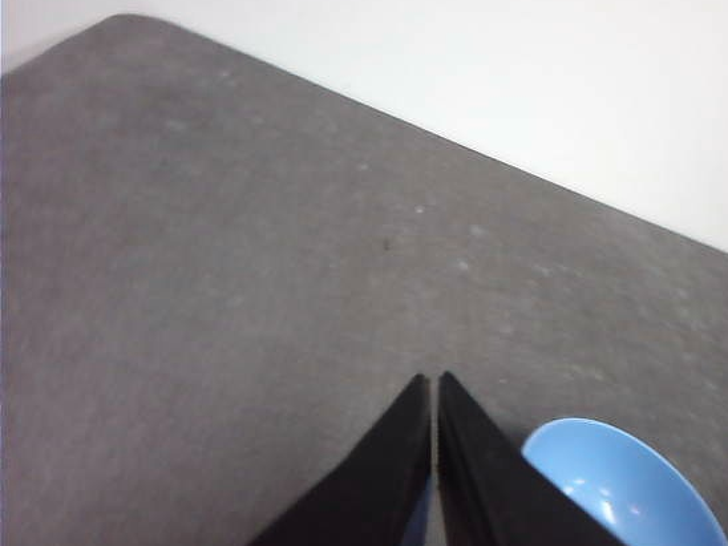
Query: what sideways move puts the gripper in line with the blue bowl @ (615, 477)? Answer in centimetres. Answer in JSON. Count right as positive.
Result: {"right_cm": 11.3}
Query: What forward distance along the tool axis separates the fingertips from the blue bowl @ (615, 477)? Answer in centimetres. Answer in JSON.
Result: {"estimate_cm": 20.3}
